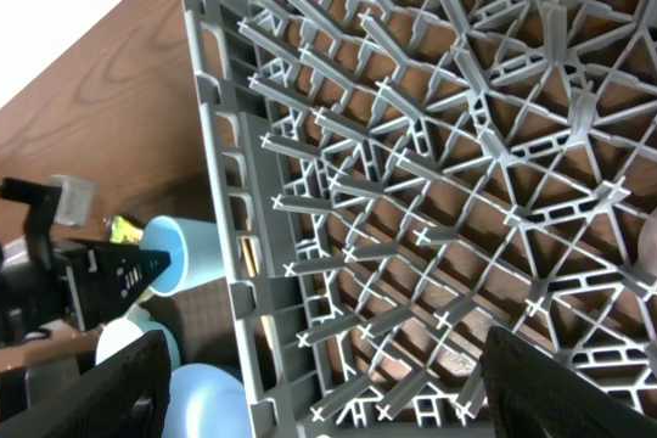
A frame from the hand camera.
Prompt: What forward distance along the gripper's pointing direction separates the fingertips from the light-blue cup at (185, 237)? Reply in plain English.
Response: 25.5 centimeters more.

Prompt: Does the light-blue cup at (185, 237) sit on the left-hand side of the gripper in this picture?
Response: Yes

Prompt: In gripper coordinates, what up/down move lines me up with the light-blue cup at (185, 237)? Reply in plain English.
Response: You'd move 10.0 centimeters down.

